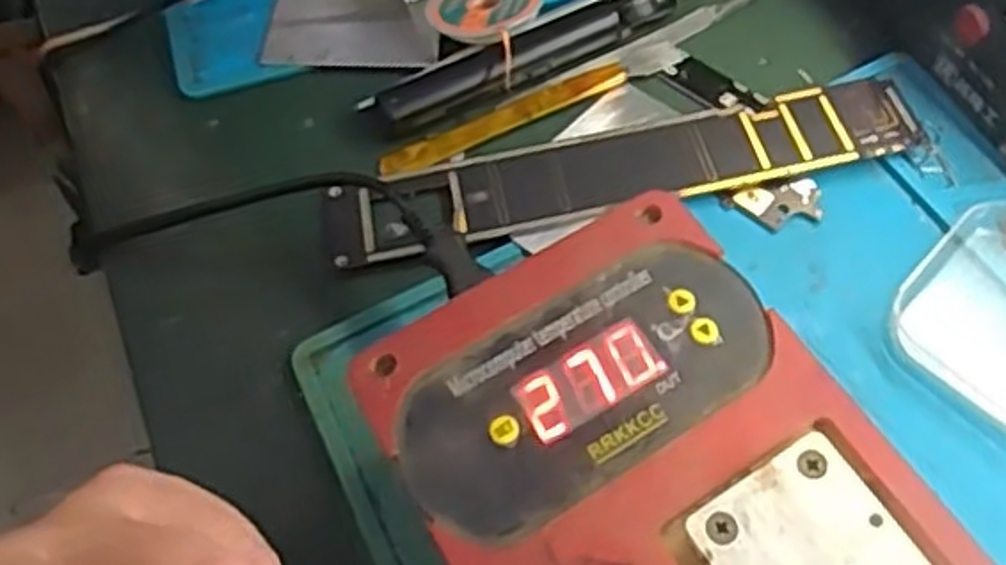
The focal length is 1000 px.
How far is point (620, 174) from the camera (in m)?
0.341
